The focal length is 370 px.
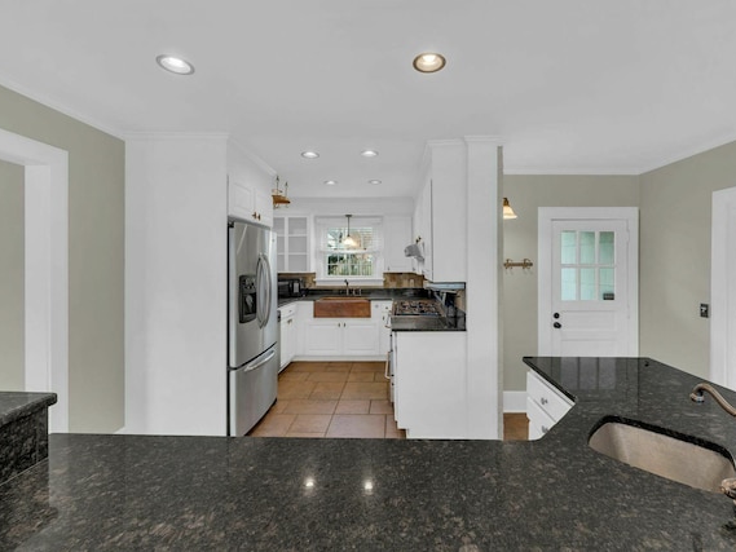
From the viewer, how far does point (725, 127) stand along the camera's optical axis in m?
2.37

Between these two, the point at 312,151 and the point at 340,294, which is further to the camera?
the point at 340,294

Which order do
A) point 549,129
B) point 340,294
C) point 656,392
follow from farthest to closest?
1. point 340,294
2. point 549,129
3. point 656,392

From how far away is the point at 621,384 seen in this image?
4.69 feet

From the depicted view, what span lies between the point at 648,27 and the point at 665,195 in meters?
2.28

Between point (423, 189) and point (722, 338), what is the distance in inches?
102

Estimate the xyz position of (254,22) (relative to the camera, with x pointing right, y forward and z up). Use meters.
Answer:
(-0.43, 1.42, 0.97)

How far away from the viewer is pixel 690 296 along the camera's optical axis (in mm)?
2882

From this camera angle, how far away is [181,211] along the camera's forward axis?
264 centimetres

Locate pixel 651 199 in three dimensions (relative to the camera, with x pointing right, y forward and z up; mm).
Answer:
(2579, 3240, 693)

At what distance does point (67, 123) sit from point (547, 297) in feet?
12.6

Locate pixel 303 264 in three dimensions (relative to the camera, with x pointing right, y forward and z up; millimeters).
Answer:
(-953, 5490, 170)

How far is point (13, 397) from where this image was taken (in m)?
0.98

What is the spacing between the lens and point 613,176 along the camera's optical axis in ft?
11.1

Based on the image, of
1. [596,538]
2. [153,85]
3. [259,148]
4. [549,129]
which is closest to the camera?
[596,538]

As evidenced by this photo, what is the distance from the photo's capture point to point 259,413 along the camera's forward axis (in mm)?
3115

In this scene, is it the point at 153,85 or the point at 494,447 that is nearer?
the point at 494,447

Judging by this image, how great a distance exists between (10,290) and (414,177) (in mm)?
3338

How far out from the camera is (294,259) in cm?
551

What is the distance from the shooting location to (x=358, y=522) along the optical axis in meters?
0.69

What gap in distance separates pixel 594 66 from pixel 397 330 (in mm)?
1899

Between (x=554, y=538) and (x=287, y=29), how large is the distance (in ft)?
5.83

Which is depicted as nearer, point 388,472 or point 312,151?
point 388,472
